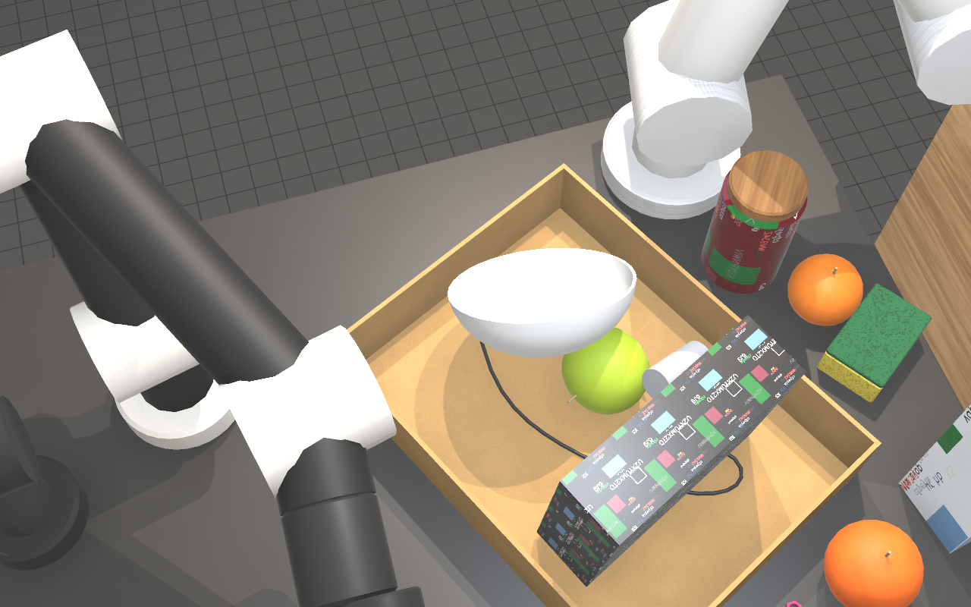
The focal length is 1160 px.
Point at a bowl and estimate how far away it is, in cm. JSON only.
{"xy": [543, 298], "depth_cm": 111.5}
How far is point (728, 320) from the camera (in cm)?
108.1
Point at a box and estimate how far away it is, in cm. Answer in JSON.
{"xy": [666, 449], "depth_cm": 90.1}
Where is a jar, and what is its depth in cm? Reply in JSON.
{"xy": [754, 221], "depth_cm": 105.5}
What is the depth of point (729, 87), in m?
1.063
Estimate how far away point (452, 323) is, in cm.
115.1
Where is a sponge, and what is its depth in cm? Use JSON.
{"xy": [874, 342], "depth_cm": 109.7}
